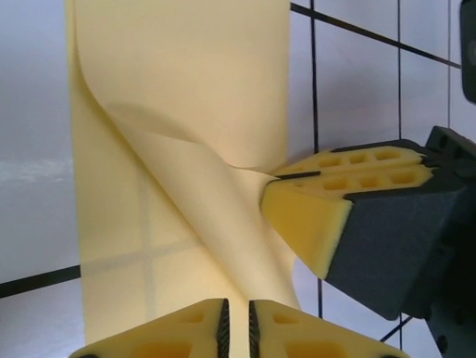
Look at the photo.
In the end effector's frame, what displacement reaches the yellow sheet @ column 177, row 40?
2.2 cm to the left, 6.0 cm up and 7.1 cm forward from the fingertips.
